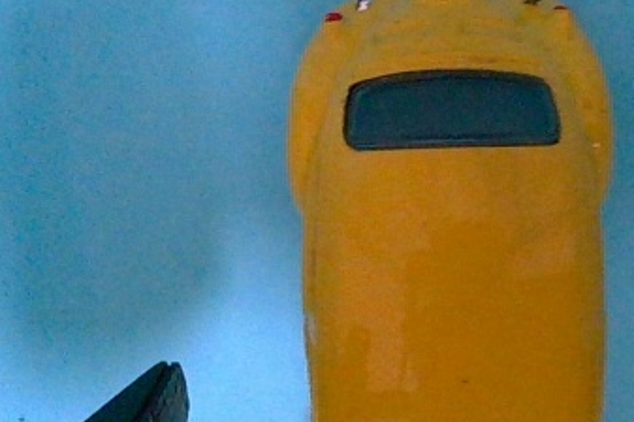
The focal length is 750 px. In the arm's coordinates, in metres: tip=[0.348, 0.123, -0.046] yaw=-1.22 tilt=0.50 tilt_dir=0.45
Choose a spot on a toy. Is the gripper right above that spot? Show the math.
Toy: pixel (450, 311)
Going straight down, the gripper lands at: (473, 368)
Error right in the image ~ -0.004 m
Error up in the image ~ 0.011 m
Image right, in the arm's axes = (cos(yaw), sin(yaw)) = (cos(-1.22), sin(-1.22)) = (0.344, -0.939)
Image up, in the arm's axes = (-sin(yaw), cos(yaw)) = (0.939, 0.344)
Move = error right * image right + error up * image up = -0.004 * (0.344, -0.939) + 0.011 * (0.939, 0.344) = (0.009, 0.008) m
Goal = tip + move = (0.348, 0.123) + (0.009, 0.008) = (0.357, 0.131) m
Length of the move = sqrt(0.009**2 + 0.008**2) = 0.012 m
Lined up (within 0.02 m)? 0.012 < 0.02, so yes
